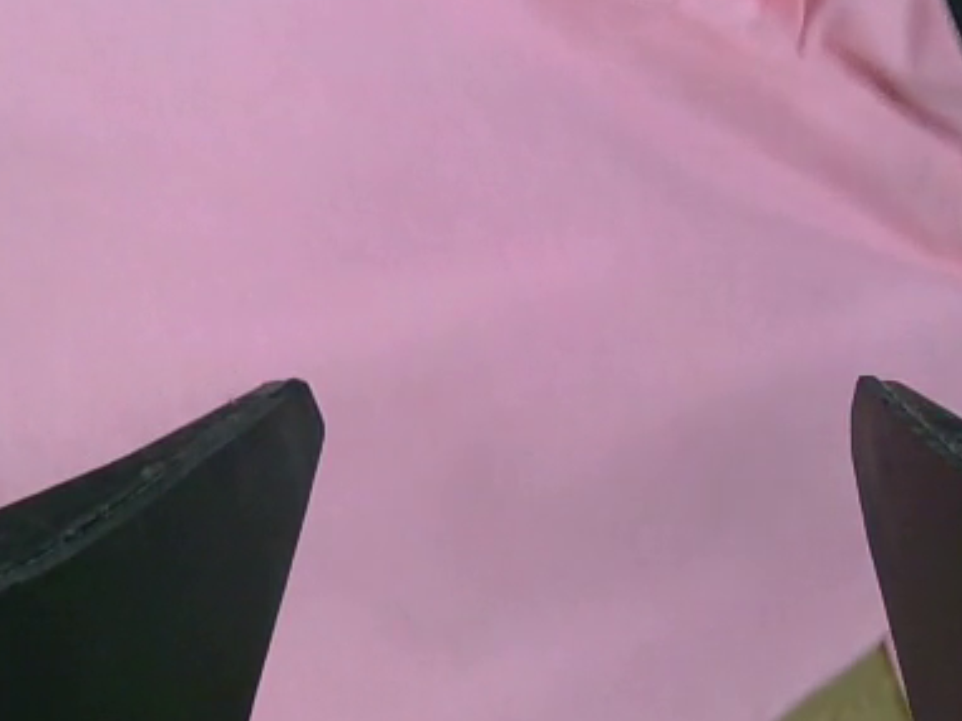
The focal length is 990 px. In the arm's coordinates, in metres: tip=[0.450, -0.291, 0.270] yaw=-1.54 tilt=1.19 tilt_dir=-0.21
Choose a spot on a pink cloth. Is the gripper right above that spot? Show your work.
Pink cloth: at (187, 119)
Spot straight below the gripper: (272, 476)
Gap right in the image ≈ -0.041 m
Gap up in the image ≈ 0.129 m
Image right, in the arm's axes = (cos(yaw), sin(yaw)) = (cos(-1.54), sin(-1.54)) = (0.031, -1.000)
Image up, in the arm's axes = (-sin(yaw), cos(yaw)) = (1.000, 0.031)
Move = gap right × image right + gap up × image up = -0.041 × (0.031, -1.000) + 0.129 × (1.000, 0.031) = (0.128, 0.045) m
Target = tip + move = (0.450, -0.291) + (0.128, 0.045) = (0.578, -0.246) m
Length of the move = √(0.128² + 0.045²) = 0.136 m
Lined up (within 0.02 m)? 0.136 ≥ 0.02, so no
